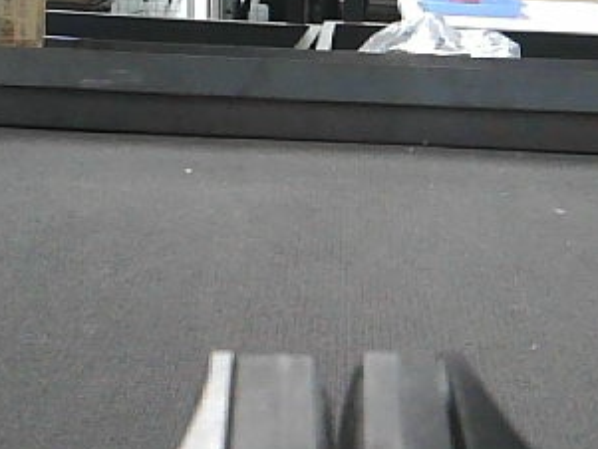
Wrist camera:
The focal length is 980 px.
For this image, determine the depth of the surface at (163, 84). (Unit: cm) It's about 89.5 centimetres away.
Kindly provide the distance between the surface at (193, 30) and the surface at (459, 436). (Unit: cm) 167.5 centimetres
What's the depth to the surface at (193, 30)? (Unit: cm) Maybe 172.1 centimetres.
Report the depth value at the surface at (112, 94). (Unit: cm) Somewhere near 90.6 centimetres.
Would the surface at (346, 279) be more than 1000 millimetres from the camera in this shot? no
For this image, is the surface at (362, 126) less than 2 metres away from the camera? yes
